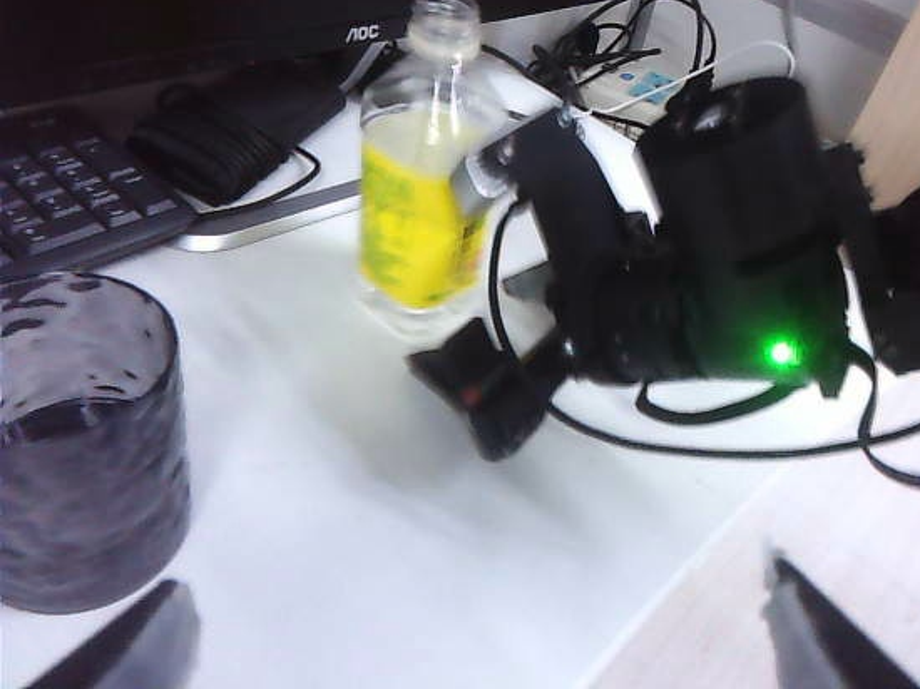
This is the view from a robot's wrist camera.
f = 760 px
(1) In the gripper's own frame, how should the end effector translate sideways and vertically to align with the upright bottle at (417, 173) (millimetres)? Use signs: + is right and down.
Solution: (-53, 40)
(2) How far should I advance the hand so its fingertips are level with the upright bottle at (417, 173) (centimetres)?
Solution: 26.0
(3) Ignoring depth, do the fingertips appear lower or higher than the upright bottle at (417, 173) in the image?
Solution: lower
